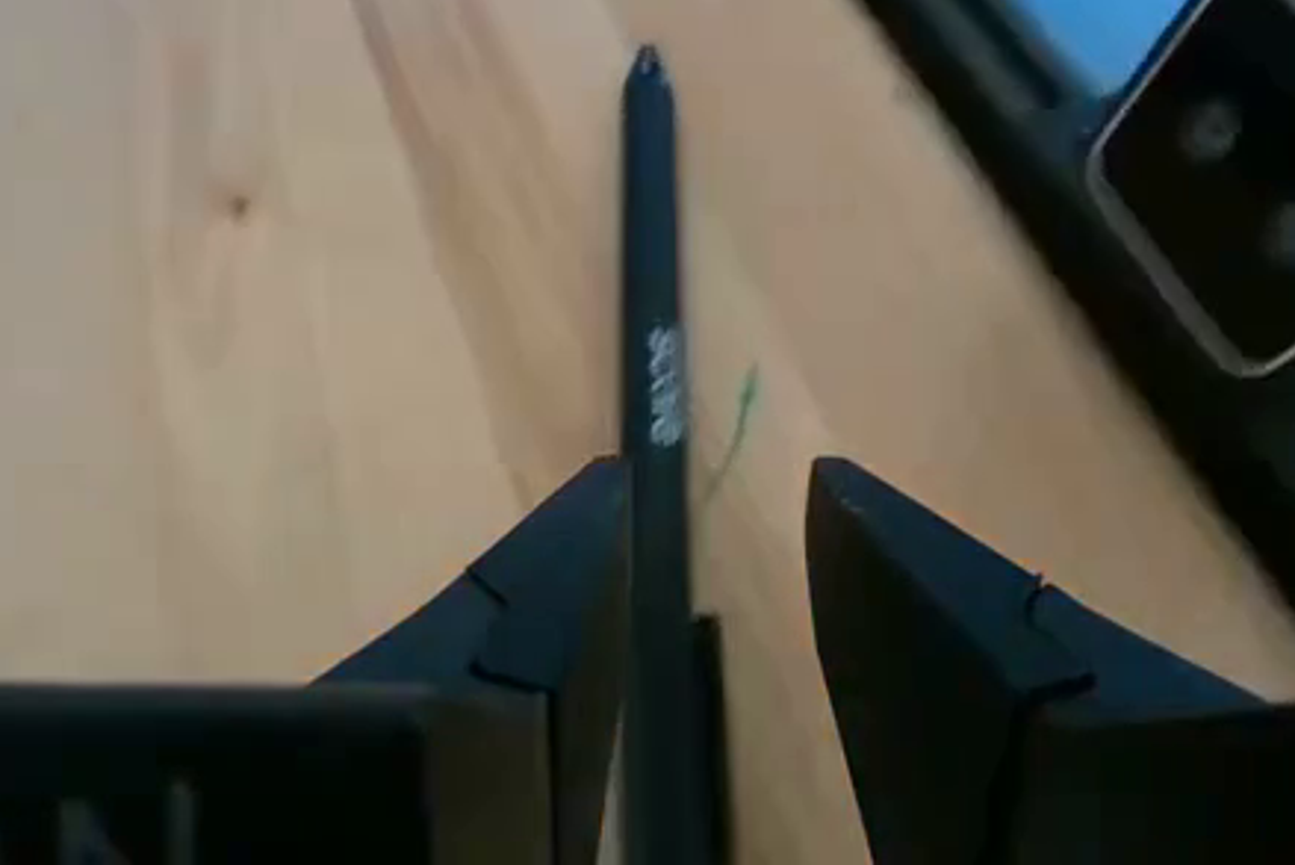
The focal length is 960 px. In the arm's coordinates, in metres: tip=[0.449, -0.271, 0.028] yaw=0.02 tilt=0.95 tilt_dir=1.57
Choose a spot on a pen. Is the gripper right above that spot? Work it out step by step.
Pen: pixel (653, 364)
Going straight down, the gripper lands at: (707, 588)
Error right in the picture: about -0.007 m
Error up in the picture: about 0.032 m
Picture right, in the arm's axes = (cos(yaw), sin(yaw)) = (cos(0.02), sin(0.02)) = (1.000, 0.020)
Picture up, in the arm's axes = (-sin(yaw), cos(yaw)) = (-0.020, 1.000)
Move = error right * picture right + error up * picture up = -0.007 * (1.000, 0.020) + 0.032 * (-0.020, 1.000) = (-0.008, 0.032) m
Target = tip + move = (0.449, -0.271) + (-0.008, 0.032) = (0.441, -0.239) m
Length of the move = sqrt((-0.008)^2 + 0.032^2) = 0.033 m
Lined up (within 0.02 m)? 0.033 >= 0.02, so no
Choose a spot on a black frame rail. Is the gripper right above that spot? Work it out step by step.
Black frame rail: pixel (1143, 340)
Going straight down, the gripper lands at: (707, 588)
Error right in the picture: about 0.068 m
Error up in the picture: about 0.037 m
Picture right, in the arm's axes = (cos(yaw), sin(yaw)) = (cos(0.02), sin(0.02)) = (1.000, 0.020)
Picture up, in the arm's axes = (-sin(yaw), cos(yaw)) = (-0.020, 1.000)
Move = error right * picture right + error up * picture up = 0.068 * (1.000, 0.020) + 0.037 * (-0.020, 1.000) = (0.067, 0.038) m
Target = tip + move = (0.449, -0.271) + (0.067, 0.038) = (0.516, -0.233) m
Length of the move = sqrt(0.067^2 + 0.038^2) = 0.077 m
Lined up (within 0.02 m)? 0.077 >= 0.02, so no
